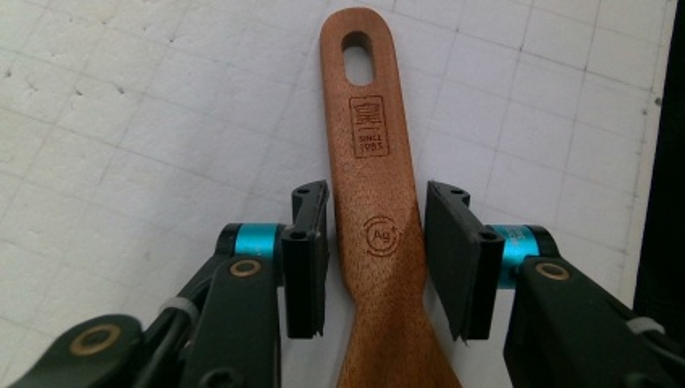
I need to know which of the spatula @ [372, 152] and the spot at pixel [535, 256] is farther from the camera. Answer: spatula @ [372, 152]
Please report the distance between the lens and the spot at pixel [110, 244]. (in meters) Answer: 0.109
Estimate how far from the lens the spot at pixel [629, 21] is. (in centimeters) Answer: 12.9
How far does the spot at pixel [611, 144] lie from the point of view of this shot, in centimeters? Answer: 11.9
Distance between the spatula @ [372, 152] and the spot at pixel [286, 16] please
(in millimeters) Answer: 62
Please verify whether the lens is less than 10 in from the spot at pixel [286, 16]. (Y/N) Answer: Y.
